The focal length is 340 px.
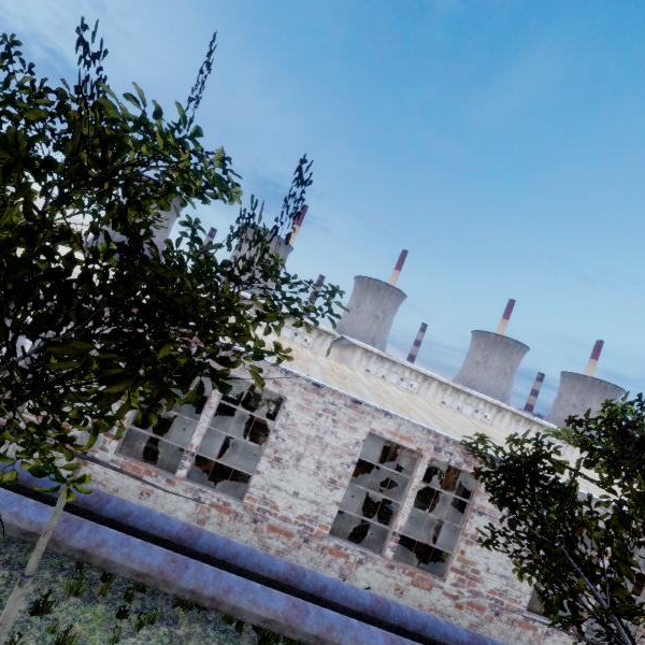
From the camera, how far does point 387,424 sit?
9.95m

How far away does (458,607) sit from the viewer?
991cm

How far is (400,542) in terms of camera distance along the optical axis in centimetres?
1380

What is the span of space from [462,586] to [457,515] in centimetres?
1221

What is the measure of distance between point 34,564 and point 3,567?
245cm

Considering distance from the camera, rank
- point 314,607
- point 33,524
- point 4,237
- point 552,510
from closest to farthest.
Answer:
point 4,237, point 33,524, point 314,607, point 552,510

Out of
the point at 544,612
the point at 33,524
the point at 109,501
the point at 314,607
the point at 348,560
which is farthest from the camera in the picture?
the point at 544,612

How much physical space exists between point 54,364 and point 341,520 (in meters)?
14.1

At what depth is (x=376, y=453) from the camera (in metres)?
22.0

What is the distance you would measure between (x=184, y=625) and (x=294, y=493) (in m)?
3.72

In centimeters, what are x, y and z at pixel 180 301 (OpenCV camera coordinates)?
(-114, -16, 272)

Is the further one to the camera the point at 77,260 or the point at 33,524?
the point at 33,524

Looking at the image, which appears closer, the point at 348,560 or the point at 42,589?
the point at 42,589

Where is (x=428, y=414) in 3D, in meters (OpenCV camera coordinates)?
(3.71, 3.26, 12.17)

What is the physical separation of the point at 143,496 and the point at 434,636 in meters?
7.72

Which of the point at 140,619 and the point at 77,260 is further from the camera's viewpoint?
the point at 140,619

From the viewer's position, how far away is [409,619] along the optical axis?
7501mm

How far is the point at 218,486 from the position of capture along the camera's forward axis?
1199 cm

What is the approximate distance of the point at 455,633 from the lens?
765 cm

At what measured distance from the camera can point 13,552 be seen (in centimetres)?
641

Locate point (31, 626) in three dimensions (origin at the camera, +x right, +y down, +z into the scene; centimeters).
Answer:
(-463, 484, 532)

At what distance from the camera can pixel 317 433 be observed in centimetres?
970

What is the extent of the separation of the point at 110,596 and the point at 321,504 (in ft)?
16.9
